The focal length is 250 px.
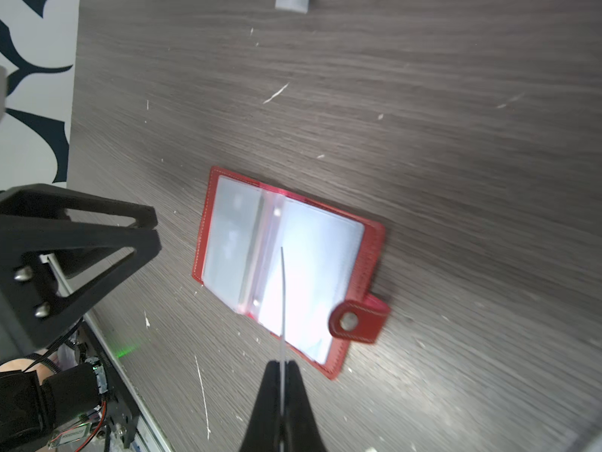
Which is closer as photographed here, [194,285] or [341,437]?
[341,437]

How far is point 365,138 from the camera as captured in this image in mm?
157

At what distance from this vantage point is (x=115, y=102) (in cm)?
34.0

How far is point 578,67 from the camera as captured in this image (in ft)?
0.35

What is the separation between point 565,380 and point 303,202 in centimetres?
15.3

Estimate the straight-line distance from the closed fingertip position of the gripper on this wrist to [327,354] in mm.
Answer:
87

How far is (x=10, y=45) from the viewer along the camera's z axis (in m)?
0.40

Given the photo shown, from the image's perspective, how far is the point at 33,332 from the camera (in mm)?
121

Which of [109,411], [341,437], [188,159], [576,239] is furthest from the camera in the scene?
[109,411]

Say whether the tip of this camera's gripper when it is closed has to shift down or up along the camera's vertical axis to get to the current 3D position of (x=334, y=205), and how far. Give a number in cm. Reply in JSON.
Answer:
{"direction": "up", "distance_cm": 6.4}

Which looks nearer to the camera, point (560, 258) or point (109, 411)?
point (560, 258)

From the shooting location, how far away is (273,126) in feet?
0.64

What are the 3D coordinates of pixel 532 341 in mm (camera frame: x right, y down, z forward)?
(107, 50, 120)

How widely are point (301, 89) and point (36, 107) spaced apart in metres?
0.56

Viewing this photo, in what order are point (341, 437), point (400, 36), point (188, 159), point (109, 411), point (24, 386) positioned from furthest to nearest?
point (109, 411) > point (24, 386) > point (188, 159) > point (341, 437) > point (400, 36)

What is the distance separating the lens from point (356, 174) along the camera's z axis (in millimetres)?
161

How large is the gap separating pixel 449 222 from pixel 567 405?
3.45 inches

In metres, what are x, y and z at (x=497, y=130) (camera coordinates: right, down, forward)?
(0.093, -0.042, 0.123)

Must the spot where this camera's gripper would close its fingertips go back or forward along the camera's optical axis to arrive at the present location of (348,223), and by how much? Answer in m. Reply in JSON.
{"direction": "forward", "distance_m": 0.064}

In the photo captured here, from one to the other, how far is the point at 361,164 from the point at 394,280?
0.07m

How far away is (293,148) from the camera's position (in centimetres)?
18.5

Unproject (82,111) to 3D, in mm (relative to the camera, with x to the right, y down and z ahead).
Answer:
(-364, -178, 409)

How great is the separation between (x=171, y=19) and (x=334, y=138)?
0.23 m

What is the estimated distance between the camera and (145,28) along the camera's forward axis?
0.29 meters

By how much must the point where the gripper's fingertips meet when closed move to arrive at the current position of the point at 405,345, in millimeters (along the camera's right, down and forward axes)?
(64, 15, 56)

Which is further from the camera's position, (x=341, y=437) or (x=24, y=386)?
(x=24, y=386)

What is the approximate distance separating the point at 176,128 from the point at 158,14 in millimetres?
124
